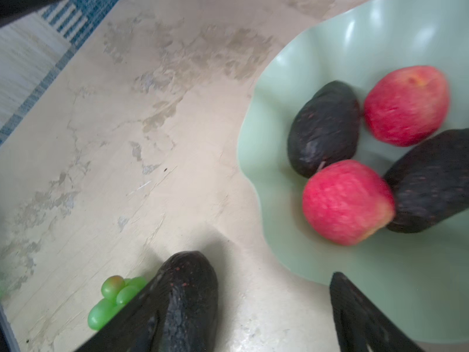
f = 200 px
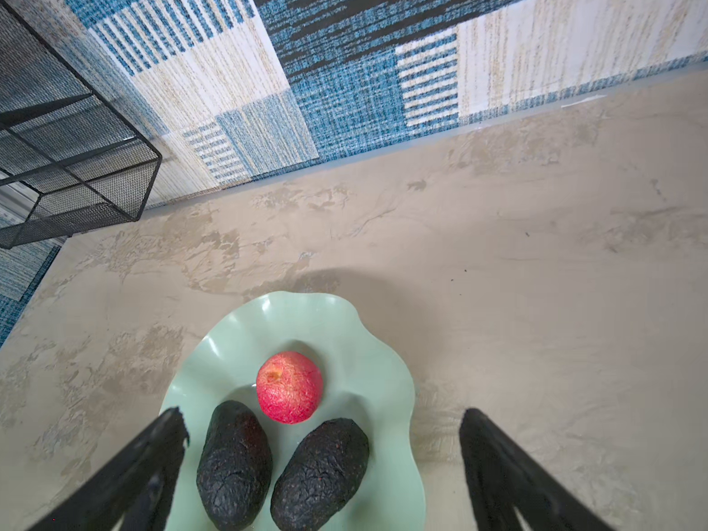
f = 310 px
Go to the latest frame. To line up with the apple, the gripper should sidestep left.
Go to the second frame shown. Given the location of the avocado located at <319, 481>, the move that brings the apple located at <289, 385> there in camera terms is 1.0 inches to the right, 1.9 inches down and 1.7 inches back.
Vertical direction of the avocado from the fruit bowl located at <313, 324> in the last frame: down
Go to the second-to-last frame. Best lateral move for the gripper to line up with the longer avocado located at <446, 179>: right.
